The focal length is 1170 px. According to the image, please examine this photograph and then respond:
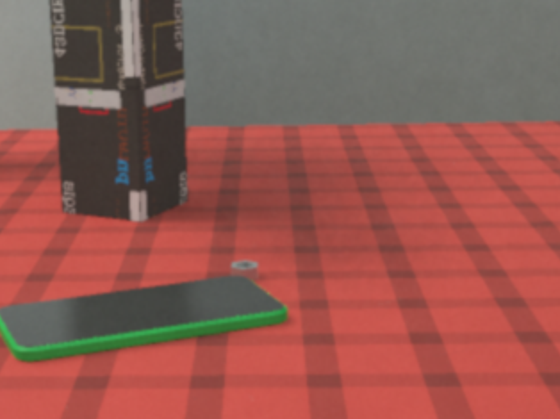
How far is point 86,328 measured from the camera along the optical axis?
0.61m

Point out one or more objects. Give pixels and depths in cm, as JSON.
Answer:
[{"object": "box", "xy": [118, 79], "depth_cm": 83.3}, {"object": "phone", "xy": [136, 318], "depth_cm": 62.7}]

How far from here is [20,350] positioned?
0.59 m

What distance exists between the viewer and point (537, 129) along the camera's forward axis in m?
1.20

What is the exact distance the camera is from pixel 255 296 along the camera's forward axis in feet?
2.17

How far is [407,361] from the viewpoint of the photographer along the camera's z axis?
1.929ft

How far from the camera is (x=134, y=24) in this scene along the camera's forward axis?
820 millimetres

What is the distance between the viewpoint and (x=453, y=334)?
24.60 inches

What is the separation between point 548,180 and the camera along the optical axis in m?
0.97
